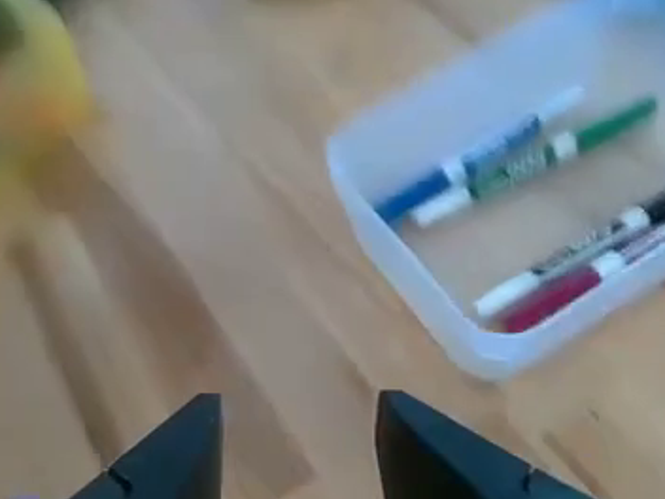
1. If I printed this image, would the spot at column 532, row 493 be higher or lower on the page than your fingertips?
Lower.
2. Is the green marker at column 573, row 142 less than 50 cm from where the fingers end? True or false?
True.
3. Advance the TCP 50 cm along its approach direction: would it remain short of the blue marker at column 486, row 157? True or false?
False.
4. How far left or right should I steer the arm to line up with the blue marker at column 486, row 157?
Right by 11.3 cm.
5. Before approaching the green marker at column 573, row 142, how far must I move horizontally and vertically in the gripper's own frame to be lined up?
Right by 15.3 cm, then up by 2.7 cm.
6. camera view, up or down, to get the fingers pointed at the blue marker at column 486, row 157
Up.
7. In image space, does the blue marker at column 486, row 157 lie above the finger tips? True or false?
True.
